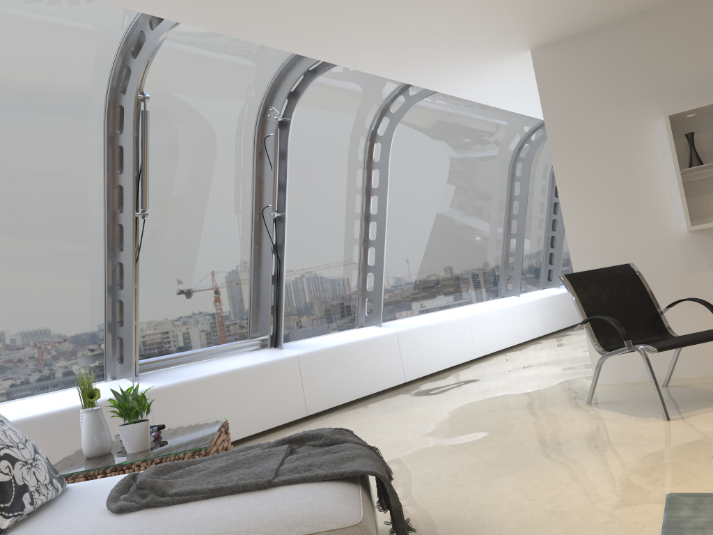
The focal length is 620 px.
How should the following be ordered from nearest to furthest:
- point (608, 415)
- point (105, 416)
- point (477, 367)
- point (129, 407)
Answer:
1. point (129, 407)
2. point (608, 415)
3. point (105, 416)
4. point (477, 367)

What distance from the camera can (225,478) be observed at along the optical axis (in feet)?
6.80

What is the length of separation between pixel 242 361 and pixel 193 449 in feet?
8.07

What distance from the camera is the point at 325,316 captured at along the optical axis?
682 centimetres

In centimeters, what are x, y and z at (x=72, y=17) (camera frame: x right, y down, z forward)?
(-189, -166, 411)

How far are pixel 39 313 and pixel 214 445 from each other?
2.06 meters

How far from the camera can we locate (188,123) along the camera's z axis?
523cm

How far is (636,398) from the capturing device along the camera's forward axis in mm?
4386

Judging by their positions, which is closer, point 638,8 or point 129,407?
point 129,407

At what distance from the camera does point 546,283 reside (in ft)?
36.1

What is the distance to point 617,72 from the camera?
500 centimetres

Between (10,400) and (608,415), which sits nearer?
(608,415)

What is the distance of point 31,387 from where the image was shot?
178 inches

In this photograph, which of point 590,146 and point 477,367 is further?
point 477,367

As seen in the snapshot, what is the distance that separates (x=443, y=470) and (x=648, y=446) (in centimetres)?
108

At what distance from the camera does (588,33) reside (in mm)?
5097

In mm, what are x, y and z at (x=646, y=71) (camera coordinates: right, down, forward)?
(2302, -1556, 4900)

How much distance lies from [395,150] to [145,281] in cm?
354

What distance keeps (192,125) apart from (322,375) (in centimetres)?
260

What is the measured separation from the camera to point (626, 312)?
446 centimetres

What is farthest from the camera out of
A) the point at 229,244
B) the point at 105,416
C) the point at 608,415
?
the point at 229,244

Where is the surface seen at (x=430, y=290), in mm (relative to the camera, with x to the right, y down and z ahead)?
(1003, 315, 8348)

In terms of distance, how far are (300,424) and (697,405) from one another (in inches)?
128
